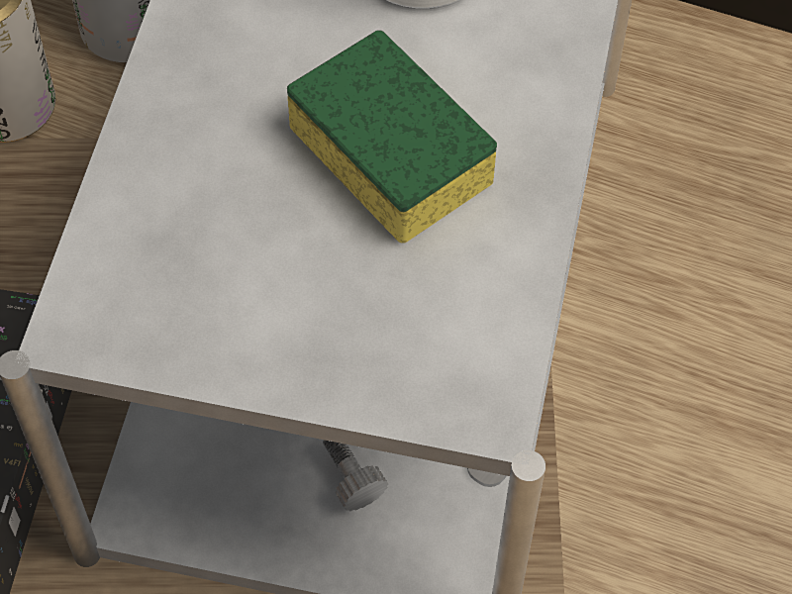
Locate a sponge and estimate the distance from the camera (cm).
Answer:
[391, 135], 81.3 cm

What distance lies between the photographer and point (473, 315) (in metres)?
0.80

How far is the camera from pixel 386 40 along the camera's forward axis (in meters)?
0.84

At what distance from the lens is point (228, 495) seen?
3.236ft

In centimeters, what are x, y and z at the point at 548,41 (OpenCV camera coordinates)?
(8.0, -13.3, 88.7)

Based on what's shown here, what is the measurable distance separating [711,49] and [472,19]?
0.34 metres

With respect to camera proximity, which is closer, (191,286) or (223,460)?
(191,286)

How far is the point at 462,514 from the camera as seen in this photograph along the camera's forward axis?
3.219ft

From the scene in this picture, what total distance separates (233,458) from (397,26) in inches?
10.89

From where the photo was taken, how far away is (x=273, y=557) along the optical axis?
0.97 meters

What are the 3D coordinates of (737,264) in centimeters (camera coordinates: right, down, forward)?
(21.8, -2.1, 108.7)

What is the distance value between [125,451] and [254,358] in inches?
9.42

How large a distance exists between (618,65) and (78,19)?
36.3cm

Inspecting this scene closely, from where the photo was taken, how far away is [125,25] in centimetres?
112.8

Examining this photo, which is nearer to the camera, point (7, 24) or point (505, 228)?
point (505, 228)

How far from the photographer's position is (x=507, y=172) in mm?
844

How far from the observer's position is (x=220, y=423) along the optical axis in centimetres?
101.0

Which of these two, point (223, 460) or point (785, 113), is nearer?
point (223, 460)
